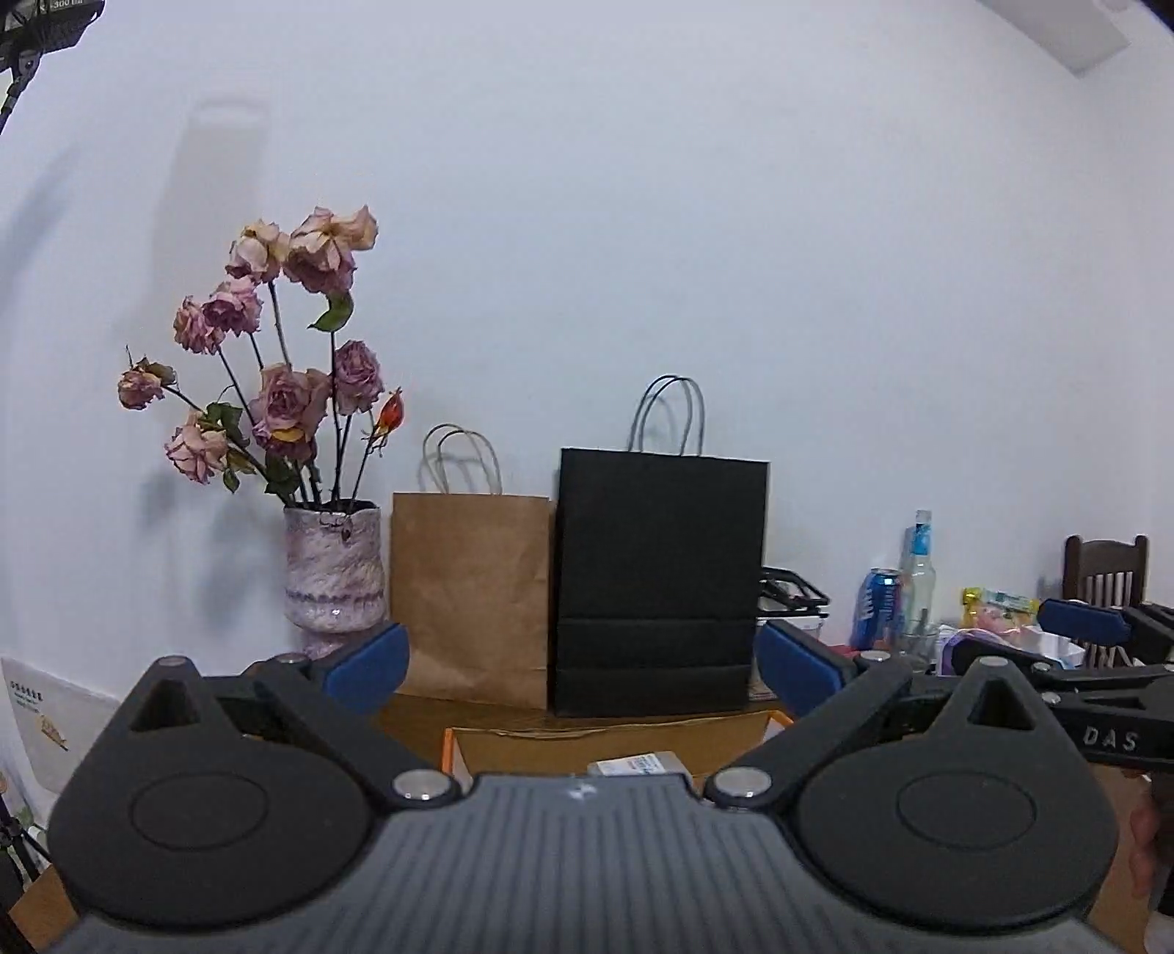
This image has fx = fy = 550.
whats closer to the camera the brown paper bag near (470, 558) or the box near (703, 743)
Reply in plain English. The box is nearer the lens.
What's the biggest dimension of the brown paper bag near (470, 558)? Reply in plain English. That's around 34.8 cm.
